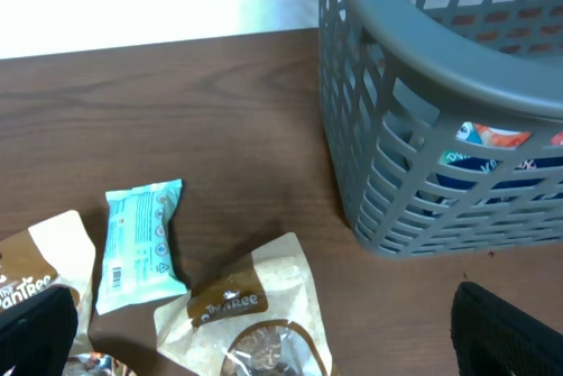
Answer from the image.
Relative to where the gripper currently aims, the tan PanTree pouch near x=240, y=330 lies 0.5 cm to the left and 16.6 cm down.
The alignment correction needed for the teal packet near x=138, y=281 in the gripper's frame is 10.0 cm to the left and 16.0 cm down.
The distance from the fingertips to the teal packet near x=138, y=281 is 26.8 cm.
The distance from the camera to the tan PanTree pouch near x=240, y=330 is 29.4 cm.
